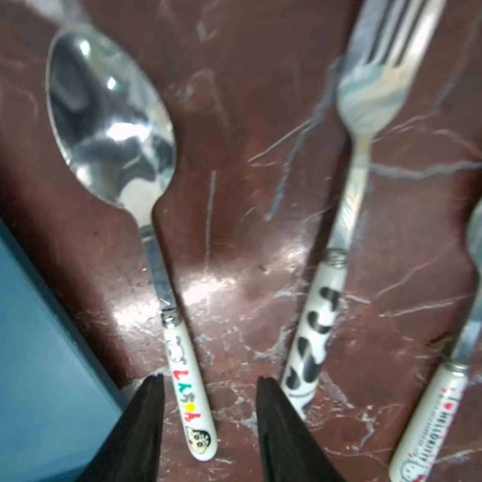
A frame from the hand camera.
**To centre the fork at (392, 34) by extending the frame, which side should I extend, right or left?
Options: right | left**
right

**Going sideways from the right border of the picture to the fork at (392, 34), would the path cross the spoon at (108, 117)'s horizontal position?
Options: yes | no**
no

